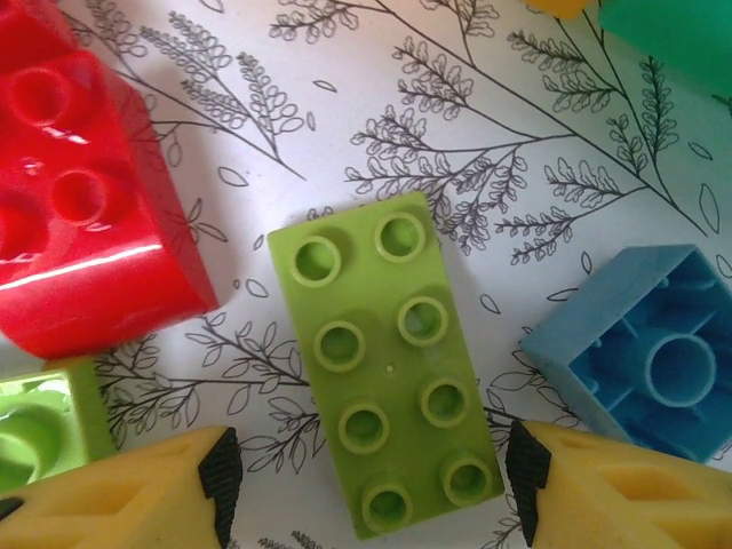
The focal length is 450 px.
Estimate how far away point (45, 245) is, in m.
0.072
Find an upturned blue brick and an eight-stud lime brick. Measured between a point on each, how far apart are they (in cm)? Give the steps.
Upturned blue brick: at (657, 356), depth ≈ 8.3 cm
Eight-stud lime brick: at (382, 360), depth ≈ 8.6 cm
Gap in the image plane ≈ 5.2 cm
Depth gap = 8.6 - 8.3 = 0.3 cm
Total distance = sqrt(gap in the image plane^2 + depth gap^2) = sqrt(5.2^2 + 0.3^2) = 5.2 cm
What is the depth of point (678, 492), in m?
0.065
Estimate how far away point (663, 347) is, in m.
0.081
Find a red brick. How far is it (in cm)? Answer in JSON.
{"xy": [81, 195], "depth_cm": 7.0}
